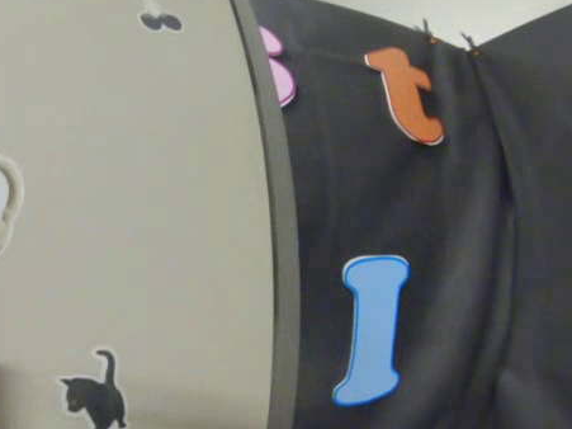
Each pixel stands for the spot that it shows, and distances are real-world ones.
direct distance the spot at <306, 210>–the spot at <401, 345>	353 mm.
the spot at <396, 94> range from camera	895 mm.
spatial distance the spot at <443, 394> to the spot at <396, 302>	275 mm.
the spot at <406, 202> depth	825 mm.
the spot at <396, 302> distance to camera	771 mm.
